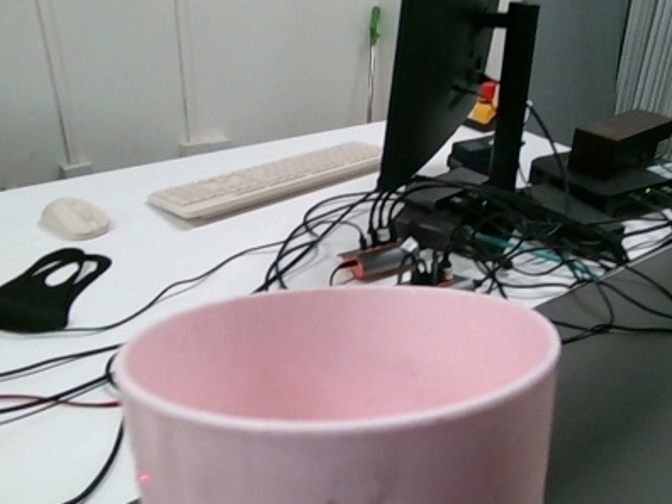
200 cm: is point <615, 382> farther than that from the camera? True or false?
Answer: false
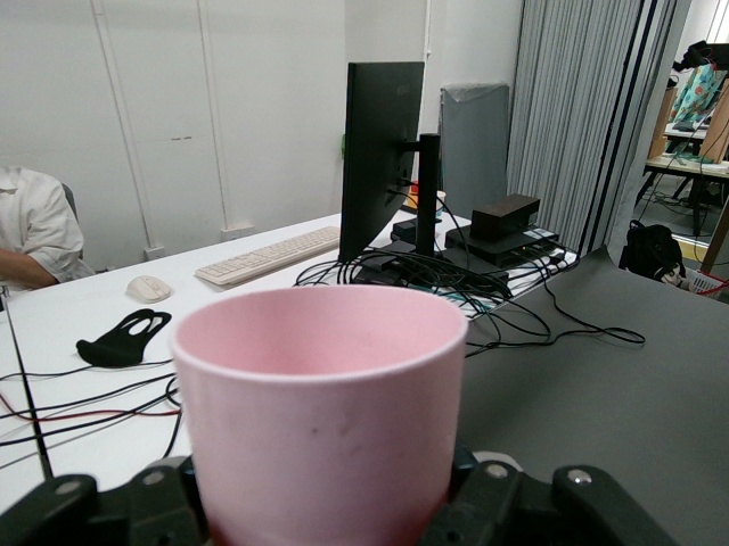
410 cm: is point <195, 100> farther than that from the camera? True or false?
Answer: false
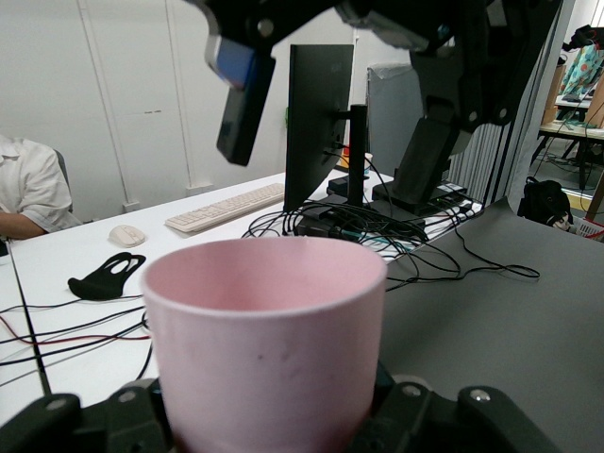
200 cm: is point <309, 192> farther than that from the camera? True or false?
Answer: false
